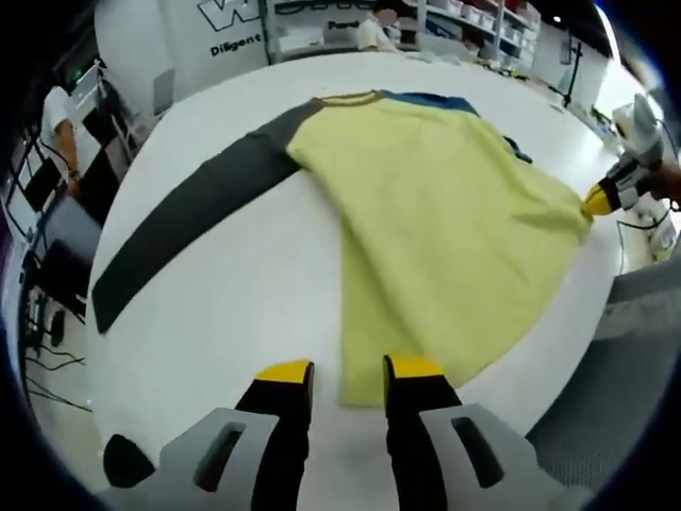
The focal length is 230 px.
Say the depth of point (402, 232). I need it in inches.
~7.0 in.
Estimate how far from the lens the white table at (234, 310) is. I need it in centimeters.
~14.9 cm.
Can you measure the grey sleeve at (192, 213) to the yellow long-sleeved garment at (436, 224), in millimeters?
~246 mm.
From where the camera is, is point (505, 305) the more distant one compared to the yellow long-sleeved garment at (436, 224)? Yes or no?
No.
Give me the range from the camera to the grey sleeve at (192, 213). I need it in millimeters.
~202 mm.
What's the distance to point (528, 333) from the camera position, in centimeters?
~12.7 cm.
